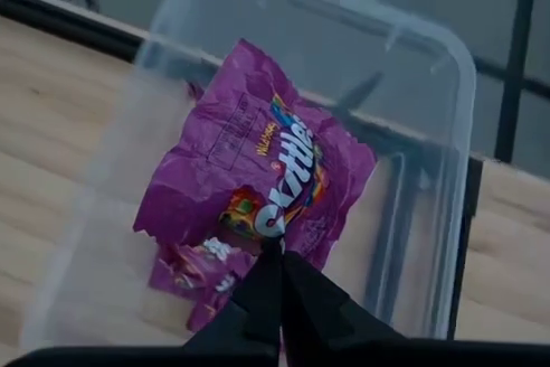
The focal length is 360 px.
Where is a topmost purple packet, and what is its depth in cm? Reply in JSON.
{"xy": [263, 172], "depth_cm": 9.8}
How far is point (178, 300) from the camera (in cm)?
30.7
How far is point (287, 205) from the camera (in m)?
0.101
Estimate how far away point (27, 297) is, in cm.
29.6
